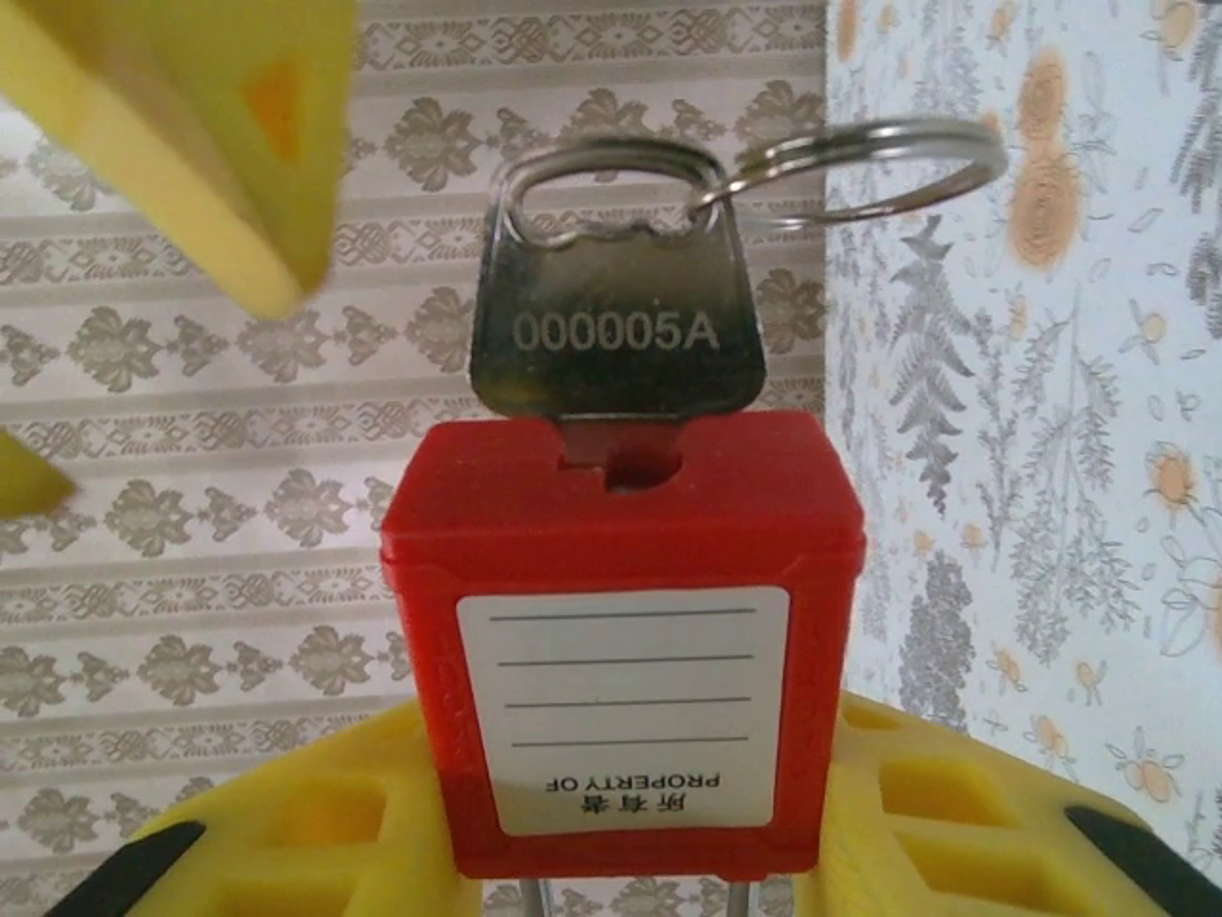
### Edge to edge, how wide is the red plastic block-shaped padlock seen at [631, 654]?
approximately 3.7 centimetres

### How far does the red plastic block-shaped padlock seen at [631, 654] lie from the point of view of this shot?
approximately 6.2 centimetres

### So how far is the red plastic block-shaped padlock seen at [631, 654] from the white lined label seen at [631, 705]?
approximately 0.6 centimetres

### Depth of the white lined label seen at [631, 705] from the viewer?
approximately 6.5 centimetres

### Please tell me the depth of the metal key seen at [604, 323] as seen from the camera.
approximately 6.4 centimetres

